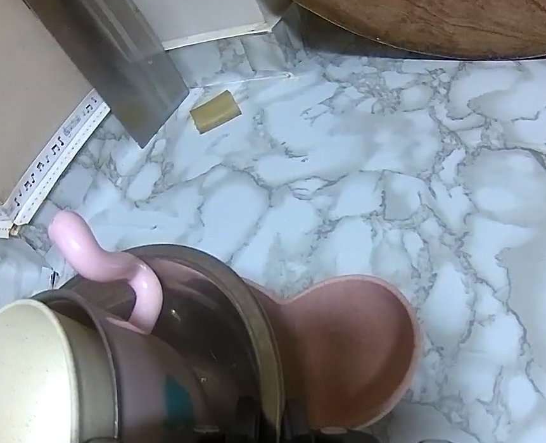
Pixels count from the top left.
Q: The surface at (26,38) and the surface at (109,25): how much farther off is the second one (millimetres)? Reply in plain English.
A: 55 millimeters behind.
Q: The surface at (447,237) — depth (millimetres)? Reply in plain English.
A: About 275 millimeters.
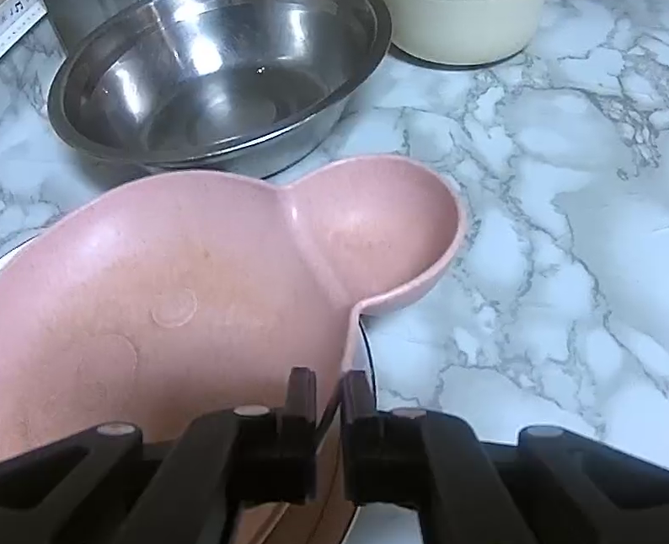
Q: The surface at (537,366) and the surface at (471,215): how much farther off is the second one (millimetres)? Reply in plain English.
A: 54 millimeters behind.
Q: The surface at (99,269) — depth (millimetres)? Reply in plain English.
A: About 220 millimeters.
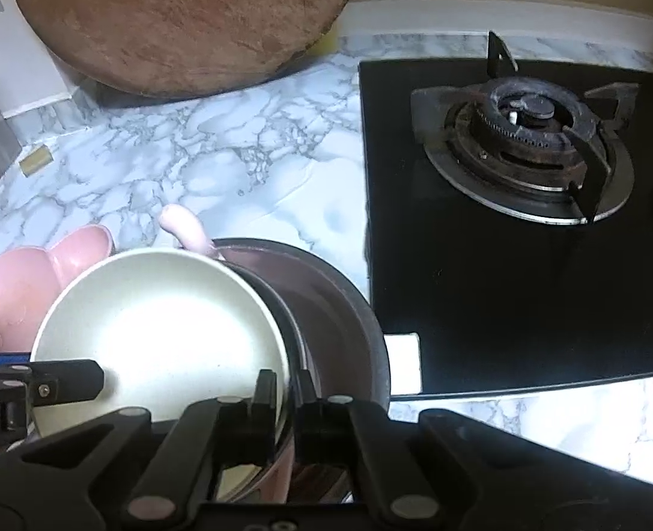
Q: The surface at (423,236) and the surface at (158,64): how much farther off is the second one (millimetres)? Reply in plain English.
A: 137 millimeters behind.
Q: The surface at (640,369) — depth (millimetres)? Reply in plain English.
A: About 235 millimeters.
